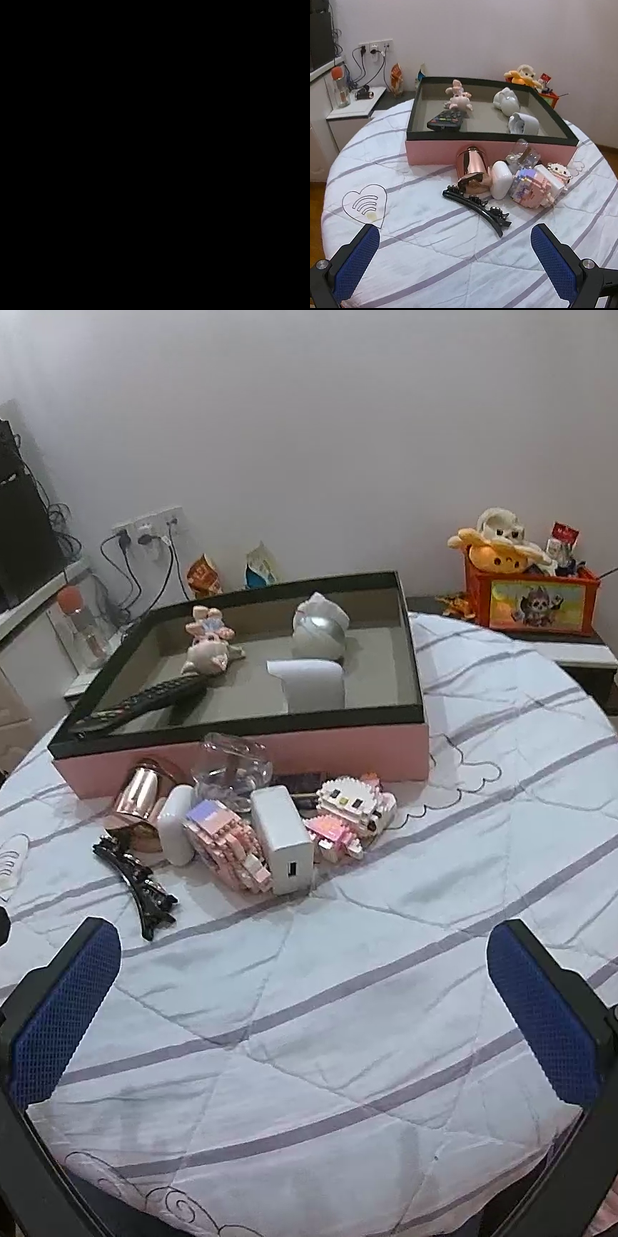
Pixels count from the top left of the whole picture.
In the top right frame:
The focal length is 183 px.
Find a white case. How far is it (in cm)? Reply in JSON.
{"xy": [501, 179], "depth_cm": 22.3}
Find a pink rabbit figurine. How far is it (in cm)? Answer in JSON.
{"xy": [458, 98], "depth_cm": 35.0}
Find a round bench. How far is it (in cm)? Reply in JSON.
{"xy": [428, 262], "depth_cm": 17.4}
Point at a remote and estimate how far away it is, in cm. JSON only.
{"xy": [446, 119], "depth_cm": 24.8}
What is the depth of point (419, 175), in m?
0.26
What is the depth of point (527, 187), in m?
0.21
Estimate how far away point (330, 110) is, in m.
0.90
